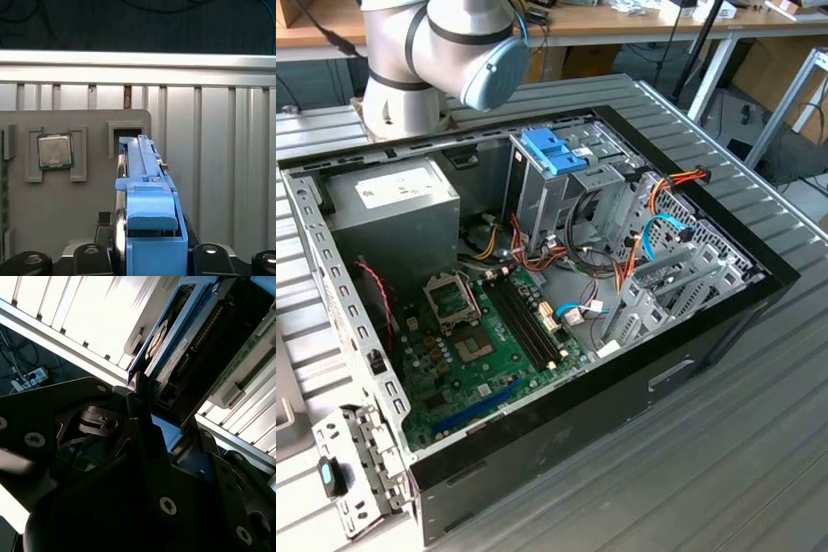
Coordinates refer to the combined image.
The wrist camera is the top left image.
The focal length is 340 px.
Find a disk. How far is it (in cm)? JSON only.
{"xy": [149, 221], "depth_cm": 11.3}
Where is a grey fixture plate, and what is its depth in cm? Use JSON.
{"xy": [85, 221], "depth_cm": 36.5}
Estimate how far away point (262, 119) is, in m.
0.389
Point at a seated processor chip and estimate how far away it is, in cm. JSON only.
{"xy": [54, 151], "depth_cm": 35.5}
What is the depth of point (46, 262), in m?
0.101
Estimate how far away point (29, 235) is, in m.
0.362
